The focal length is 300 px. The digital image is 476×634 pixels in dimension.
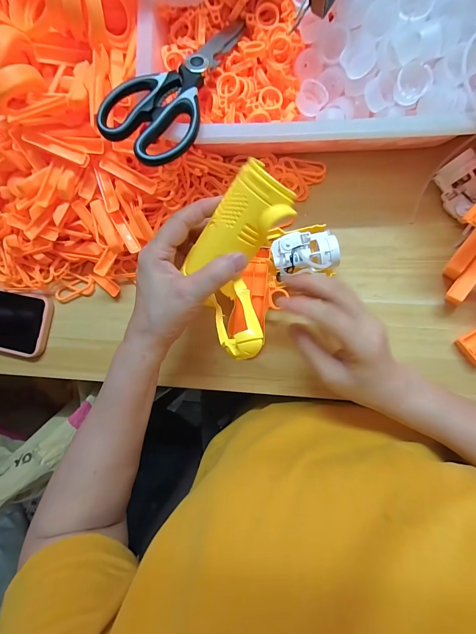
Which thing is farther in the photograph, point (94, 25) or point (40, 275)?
point (40, 275)

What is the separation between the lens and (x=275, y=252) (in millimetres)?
326

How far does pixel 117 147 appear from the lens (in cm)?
31.3

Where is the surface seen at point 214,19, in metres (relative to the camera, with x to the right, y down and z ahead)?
(-0.024, -0.308, 0.309)

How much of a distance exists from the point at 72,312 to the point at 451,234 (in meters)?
0.474

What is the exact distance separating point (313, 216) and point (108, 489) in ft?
1.187

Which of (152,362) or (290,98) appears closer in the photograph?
(152,362)

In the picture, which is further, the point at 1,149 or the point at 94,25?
the point at 1,149

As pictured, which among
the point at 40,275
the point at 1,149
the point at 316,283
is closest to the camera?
the point at 316,283

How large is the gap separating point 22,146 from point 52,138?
0.038 metres

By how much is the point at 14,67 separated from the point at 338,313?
15.21 inches

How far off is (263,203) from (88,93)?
23.1 cm

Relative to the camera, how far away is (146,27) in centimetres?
29.5

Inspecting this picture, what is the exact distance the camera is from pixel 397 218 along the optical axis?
34.5 centimetres

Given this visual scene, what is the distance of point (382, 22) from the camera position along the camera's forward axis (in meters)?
0.266

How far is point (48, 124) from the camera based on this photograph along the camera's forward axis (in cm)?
31.1

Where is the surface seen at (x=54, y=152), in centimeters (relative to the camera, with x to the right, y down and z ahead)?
(-19.1, -17.1, 31.1)

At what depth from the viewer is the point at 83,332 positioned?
42.5cm

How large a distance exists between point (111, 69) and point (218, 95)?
0.366 ft

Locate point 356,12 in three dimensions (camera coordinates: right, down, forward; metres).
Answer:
(0.106, -0.272, 0.267)

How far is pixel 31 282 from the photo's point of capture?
378mm

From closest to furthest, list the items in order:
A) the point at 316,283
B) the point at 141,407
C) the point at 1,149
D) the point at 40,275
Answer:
the point at 316,283 < the point at 141,407 < the point at 1,149 < the point at 40,275

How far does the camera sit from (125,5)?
1.001 ft
